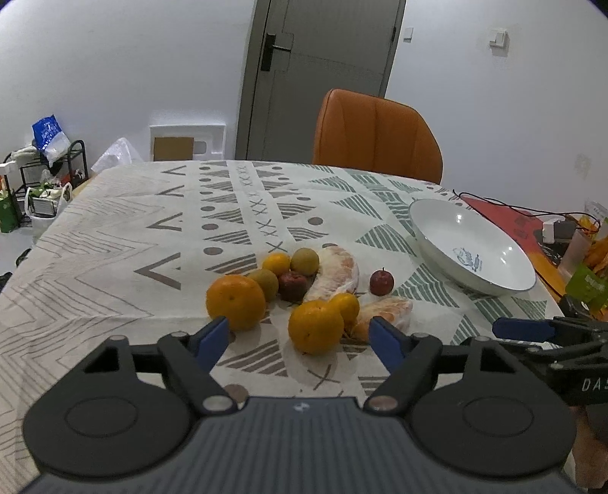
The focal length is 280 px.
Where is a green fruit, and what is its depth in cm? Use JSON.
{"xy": [304, 259], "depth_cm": 26.0}
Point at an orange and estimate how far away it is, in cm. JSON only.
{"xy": [235, 297], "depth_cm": 18.8}
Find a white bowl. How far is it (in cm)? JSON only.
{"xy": [456, 241], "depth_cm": 37.4}
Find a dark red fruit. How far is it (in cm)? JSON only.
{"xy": [380, 282], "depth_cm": 25.6}
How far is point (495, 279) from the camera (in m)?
0.315
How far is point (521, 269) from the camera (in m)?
0.308
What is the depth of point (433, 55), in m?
1.090
